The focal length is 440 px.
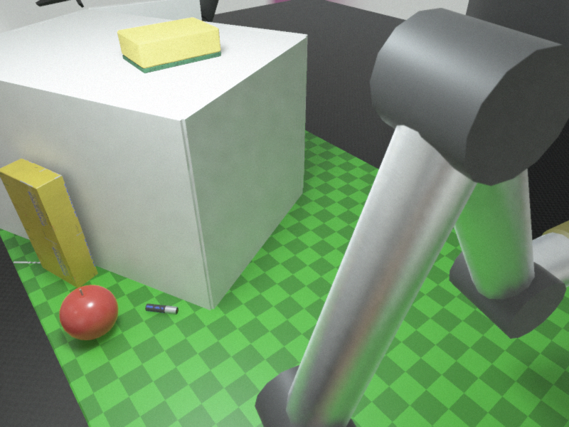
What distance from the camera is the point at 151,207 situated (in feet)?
1.76

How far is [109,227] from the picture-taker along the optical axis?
0.60 m

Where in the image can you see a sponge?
[169, 44]

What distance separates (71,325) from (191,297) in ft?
0.50

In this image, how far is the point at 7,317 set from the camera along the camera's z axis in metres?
1.72

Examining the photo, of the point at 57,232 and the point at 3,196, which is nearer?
the point at 57,232

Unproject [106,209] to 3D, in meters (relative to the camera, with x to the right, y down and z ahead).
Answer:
(-0.236, -0.005, 0.582)

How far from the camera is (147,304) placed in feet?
1.99

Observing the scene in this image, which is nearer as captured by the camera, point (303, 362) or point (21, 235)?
point (303, 362)

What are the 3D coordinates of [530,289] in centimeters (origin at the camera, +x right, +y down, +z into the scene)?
(21.1, 6.5, 37.6)

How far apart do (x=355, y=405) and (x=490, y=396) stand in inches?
10.64

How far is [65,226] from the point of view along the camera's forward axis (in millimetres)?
589

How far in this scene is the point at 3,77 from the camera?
20.99 inches

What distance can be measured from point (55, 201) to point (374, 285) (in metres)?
0.46

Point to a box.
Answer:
[49,220]

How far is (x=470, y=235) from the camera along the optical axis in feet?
1.01

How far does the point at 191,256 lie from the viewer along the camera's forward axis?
557 millimetres

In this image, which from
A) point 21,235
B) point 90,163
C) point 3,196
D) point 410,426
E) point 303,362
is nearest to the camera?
point 303,362

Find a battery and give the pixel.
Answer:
[161, 309]

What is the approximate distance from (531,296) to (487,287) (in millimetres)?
37
